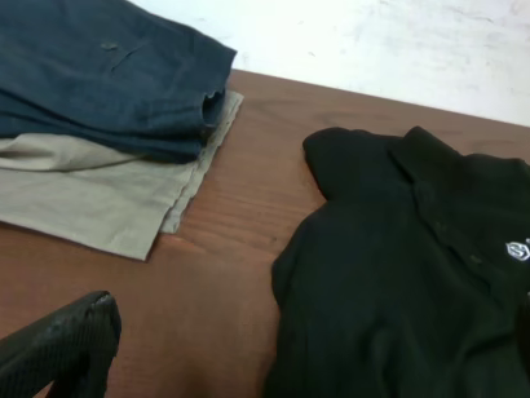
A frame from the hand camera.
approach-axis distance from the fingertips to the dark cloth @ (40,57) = 263 mm
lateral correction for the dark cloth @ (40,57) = left
